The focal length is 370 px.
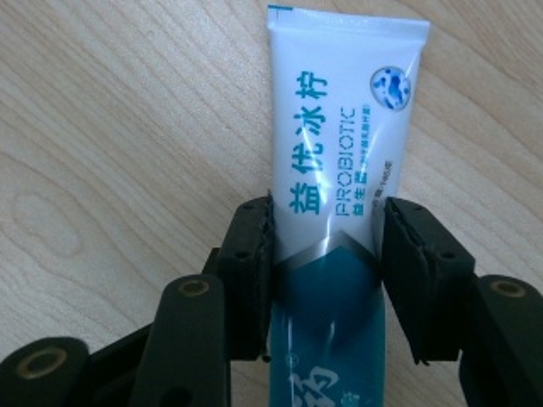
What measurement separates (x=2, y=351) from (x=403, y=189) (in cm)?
13.1

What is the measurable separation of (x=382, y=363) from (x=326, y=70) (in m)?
0.070

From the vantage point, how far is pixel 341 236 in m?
0.084

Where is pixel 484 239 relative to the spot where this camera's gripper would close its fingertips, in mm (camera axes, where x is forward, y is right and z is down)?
(0, 50, 5)

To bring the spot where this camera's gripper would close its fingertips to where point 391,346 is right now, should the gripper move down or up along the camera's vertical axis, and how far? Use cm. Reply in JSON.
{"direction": "down", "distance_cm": 3.9}

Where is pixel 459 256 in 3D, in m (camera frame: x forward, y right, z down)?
(0.065, 0.035, 0.010)

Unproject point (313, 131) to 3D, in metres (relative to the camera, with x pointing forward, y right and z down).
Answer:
(0.085, 0.010, -0.017)

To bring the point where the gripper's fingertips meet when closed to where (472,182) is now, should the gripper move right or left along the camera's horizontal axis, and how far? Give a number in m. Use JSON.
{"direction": "right", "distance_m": 0.046}

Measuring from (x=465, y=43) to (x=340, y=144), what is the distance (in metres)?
0.064

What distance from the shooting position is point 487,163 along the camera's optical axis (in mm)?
111

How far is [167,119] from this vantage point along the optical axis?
0.113 metres

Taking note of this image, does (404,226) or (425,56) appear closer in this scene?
(404,226)

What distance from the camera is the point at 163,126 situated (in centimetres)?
11.4

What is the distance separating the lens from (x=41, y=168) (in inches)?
4.52

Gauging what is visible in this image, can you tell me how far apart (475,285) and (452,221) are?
5.3 cm

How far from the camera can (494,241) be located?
112 millimetres

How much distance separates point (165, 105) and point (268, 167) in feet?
0.119

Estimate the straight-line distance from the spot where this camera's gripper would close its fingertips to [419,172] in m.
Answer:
0.034

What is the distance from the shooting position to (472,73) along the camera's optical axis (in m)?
0.111

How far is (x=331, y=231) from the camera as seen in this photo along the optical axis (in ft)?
0.276

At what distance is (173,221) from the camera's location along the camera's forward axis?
114 mm

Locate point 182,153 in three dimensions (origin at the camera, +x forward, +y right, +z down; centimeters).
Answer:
(11.3, -2.7, -1.5)

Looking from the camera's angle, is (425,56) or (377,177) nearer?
(377,177)

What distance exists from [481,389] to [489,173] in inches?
2.87

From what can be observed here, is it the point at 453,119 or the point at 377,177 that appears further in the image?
the point at 453,119
